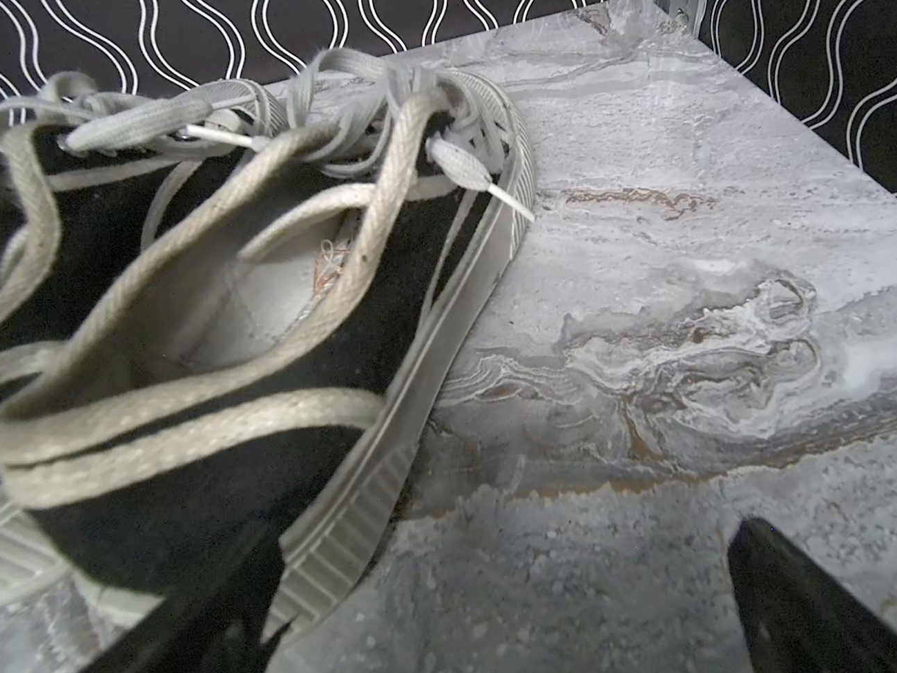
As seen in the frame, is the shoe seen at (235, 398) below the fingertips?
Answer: No.
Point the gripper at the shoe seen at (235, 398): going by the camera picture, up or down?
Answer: Up, in its own frame.
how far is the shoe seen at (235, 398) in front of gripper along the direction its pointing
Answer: 0.7 in from the fingertips.
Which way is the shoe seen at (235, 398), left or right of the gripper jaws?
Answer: Hmm, left.
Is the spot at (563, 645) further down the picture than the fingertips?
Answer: Yes.
